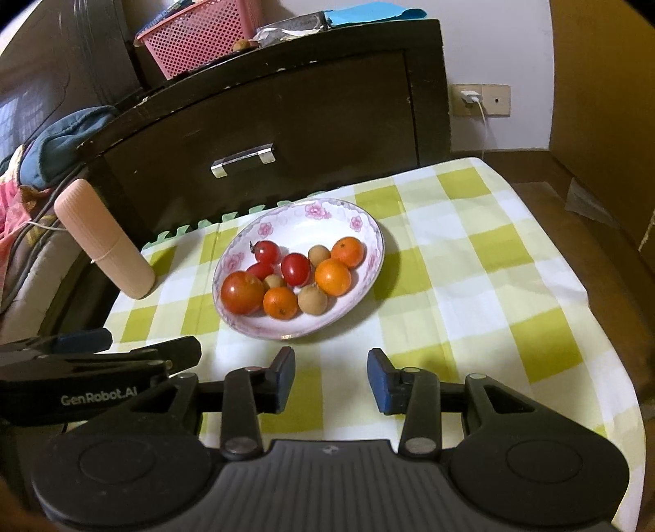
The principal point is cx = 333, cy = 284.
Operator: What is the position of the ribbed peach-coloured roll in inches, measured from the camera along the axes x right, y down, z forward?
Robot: (-11.3, -3.2, 10.3)
